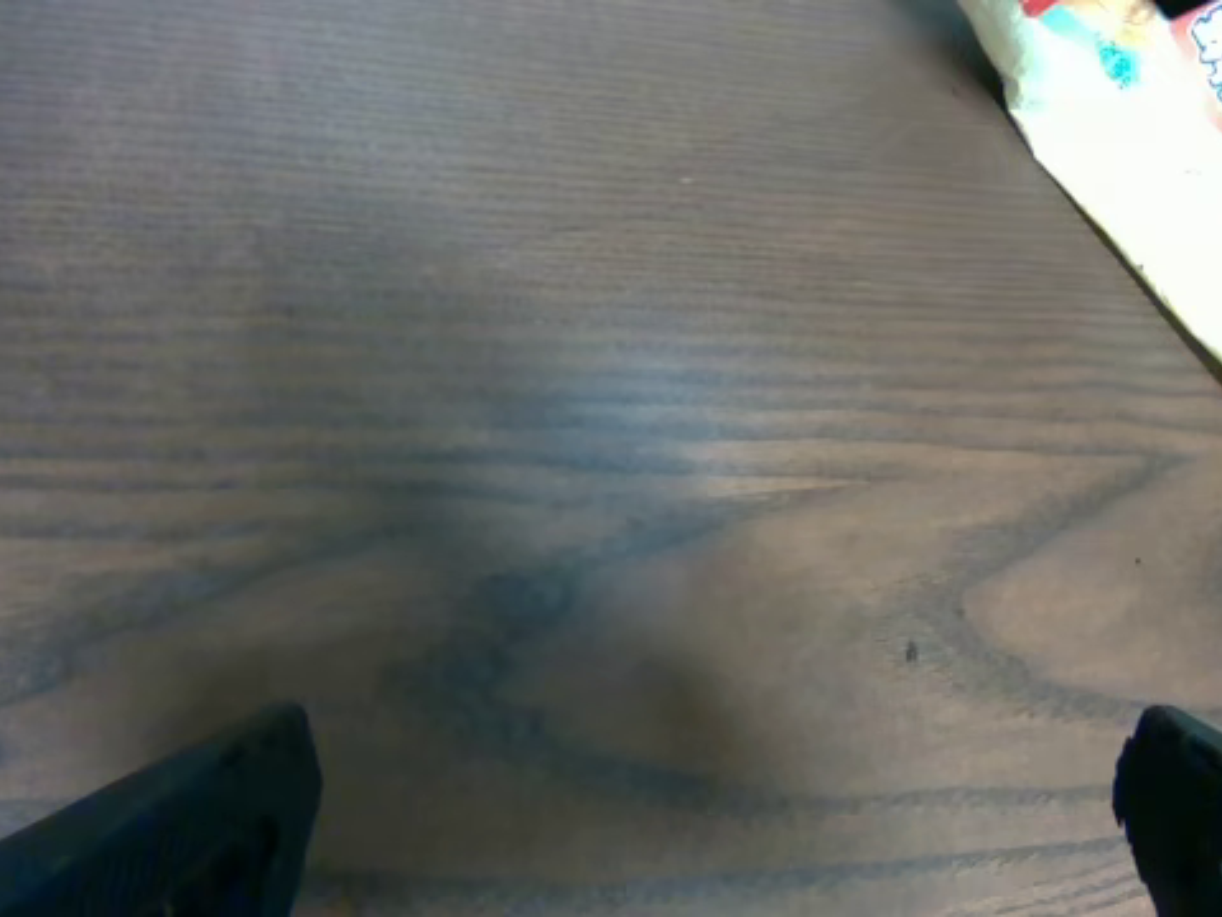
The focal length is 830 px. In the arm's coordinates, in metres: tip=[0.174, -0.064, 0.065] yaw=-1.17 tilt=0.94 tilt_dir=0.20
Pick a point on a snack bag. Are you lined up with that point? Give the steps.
Snack bag: at (1207, 118)
Where the gripper would land, going straight down: (599, 798)
Gap right in the picture ~ 0.173 m
Gap up in the picture ~ 0.201 m
Picture right, in the arm's axes = (cos(yaw), sin(yaw)) = (cos(-1.17), sin(-1.17)) = (0.390, -0.921)
Picture up, in the arm's axes = (-sin(yaw), cos(yaw)) = (0.921, 0.390)
Move = gap right * picture right + gap up * picture up = 0.173 * (0.390, -0.921) + 0.201 * (0.921, 0.390) = (0.253, -0.081) m
Goal = tip + move = (0.174, -0.064) + (0.253, -0.081) = (0.427, -0.145) m
Length of the move = sqrt(0.253**2 + (-0.081)**2) = 0.266 m
Lined up (within 0.02 m)? 0.266 >= 0.02, so no
